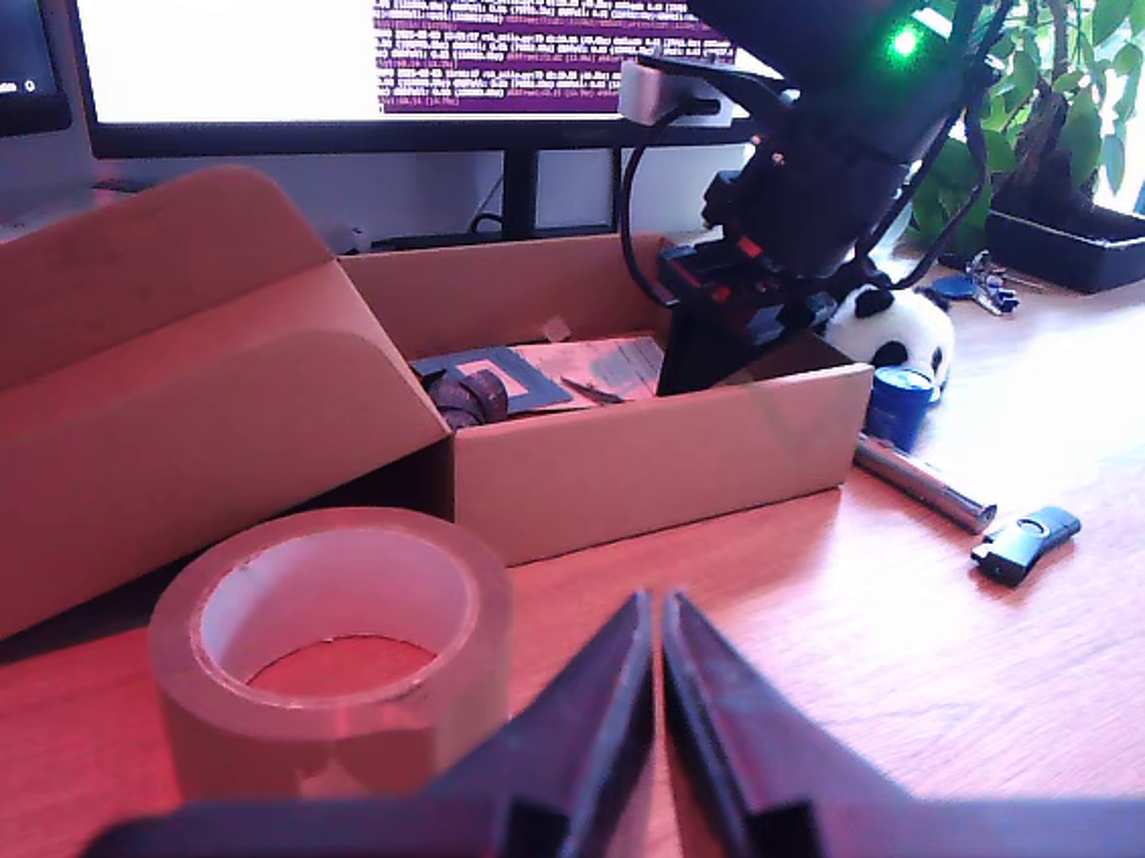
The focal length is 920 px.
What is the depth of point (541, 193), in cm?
74.4
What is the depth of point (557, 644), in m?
0.346
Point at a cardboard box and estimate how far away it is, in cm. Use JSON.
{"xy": [283, 378], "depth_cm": 30.7}
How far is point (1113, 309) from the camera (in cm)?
73.1
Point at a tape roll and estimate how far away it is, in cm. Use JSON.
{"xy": [311, 577], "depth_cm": 31.7}
